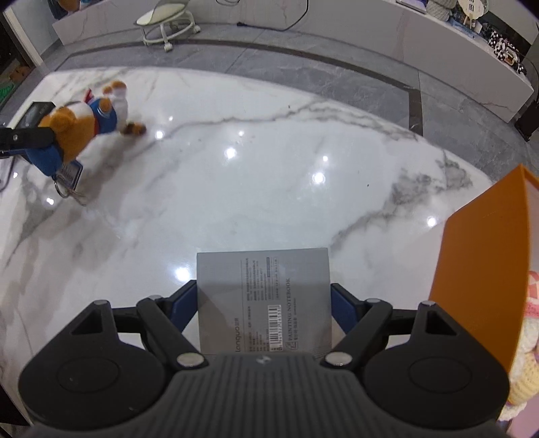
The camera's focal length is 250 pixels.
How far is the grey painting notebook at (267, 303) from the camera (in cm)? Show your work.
True span ~ 6.7 cm
Endpoints: (198, 307), (331, 301)
Apparent span = sqrt((331 - 198)**2 + (307 - 301)**2) = 133 px
Depth = focal length * true span / apparent span = 250 * 6.7 / 133 = 12.6 cm
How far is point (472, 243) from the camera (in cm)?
14.8
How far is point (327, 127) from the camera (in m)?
0.260
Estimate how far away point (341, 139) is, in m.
0.253
